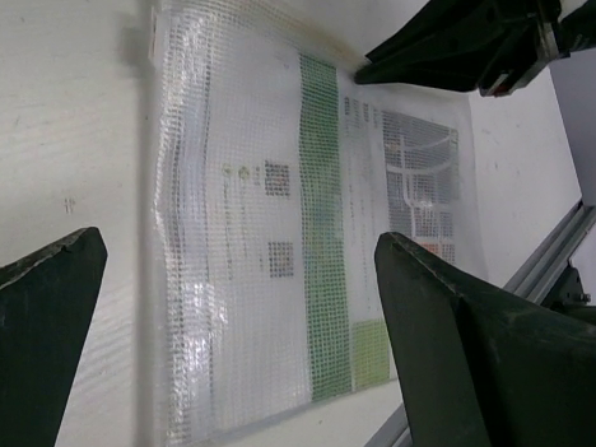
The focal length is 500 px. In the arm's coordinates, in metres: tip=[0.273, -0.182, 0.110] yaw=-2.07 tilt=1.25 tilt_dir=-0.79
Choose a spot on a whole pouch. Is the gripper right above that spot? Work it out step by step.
Whole pouch: at (228, 130)
Where the gripper would land: (103, 263)
Error right in the image ~ 0.062 m
Error up in the image ~ 0.075 m
Image right, in the arm's axes = (cos(yaw), sin(yaw)) = (cos(-2.07), sin(-2.07)) = (-0.479, -0.878)
Image up, in the arm's axes = (-sin(yaw), cos(yaw)) = (0.878, -0.479)
Move = error right * image right + error up * image up = 0.062 * (-0.479, -0.878) + 0.075 * (0.878, -0.479) = (0.036, -0.090) m
Target = tip + move = (0.273, -0.182) + (0.036, -0.090) = (0.309, -0.272) m
Length of the move = sqrt(0.036**2 + (-0.090)**2) = 0.097 m
Lined up (within 0.02 m)? 0.097 >= 0.02, so no
